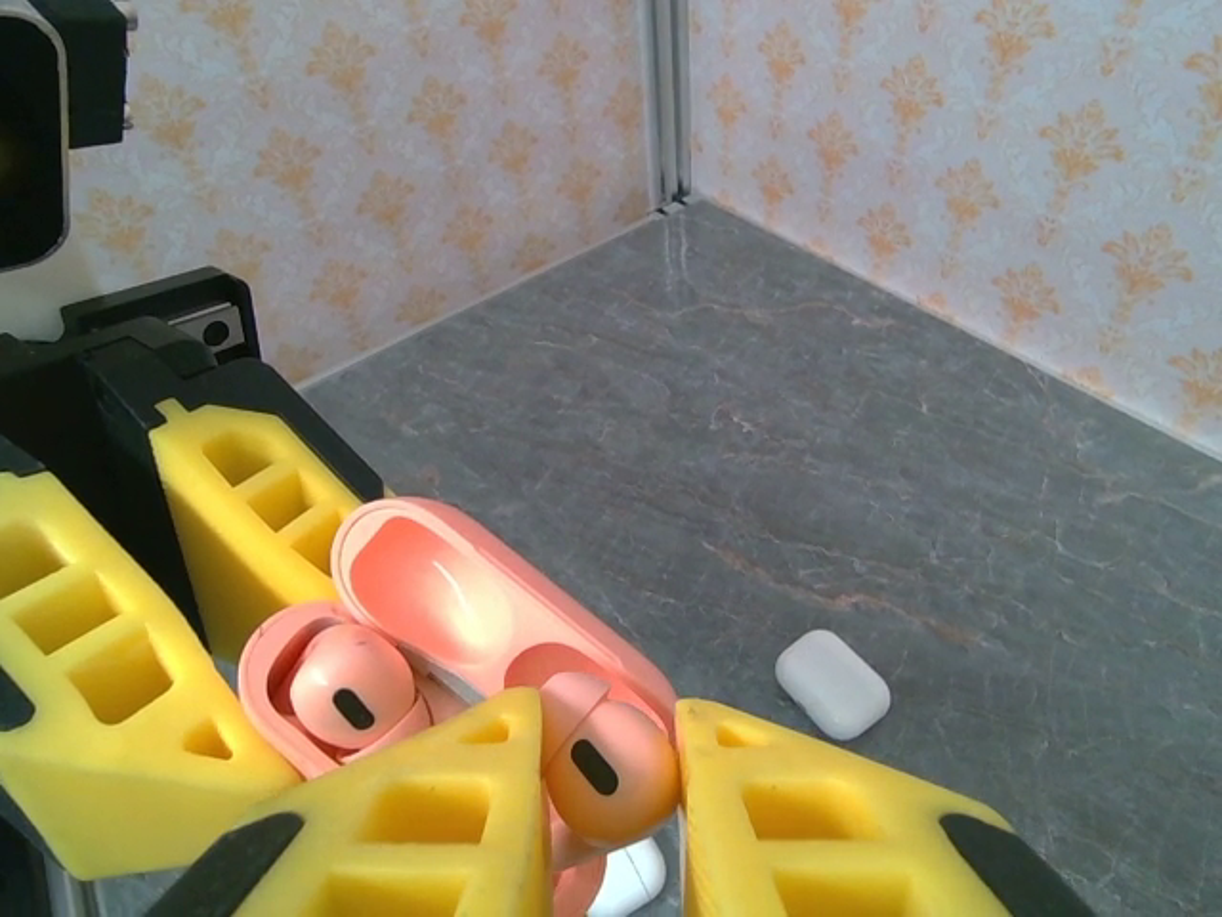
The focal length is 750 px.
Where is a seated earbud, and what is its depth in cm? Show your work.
Location: (352, 698)
Edge pixels: (305, 732), (391, 647)
Size in the image = √((391 − 305)² + (732 − 647)²) = 121 px
Physical size ≈ 1.5 cm
Depth = focal length × physical size ÷ size in the image = 750 × 1.5 ÷ 121 = 9.3 cm
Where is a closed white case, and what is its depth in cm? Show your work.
Location: (833, 684)
Edge pixels: (805, 711), (859, 657)
Size in the image = √((859 − 805)² + (711 − 657)²) = 76 px
Physical size ≈ 4.3 cm
Depth = focal length × physical size ÷ size in the image = 750 × 4.3 ÷ 76 = 42.4 cm
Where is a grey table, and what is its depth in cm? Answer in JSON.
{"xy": [917, 476], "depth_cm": 52.8}
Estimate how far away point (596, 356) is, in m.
0.655
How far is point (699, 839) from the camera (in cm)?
6.3
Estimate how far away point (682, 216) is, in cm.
81.2
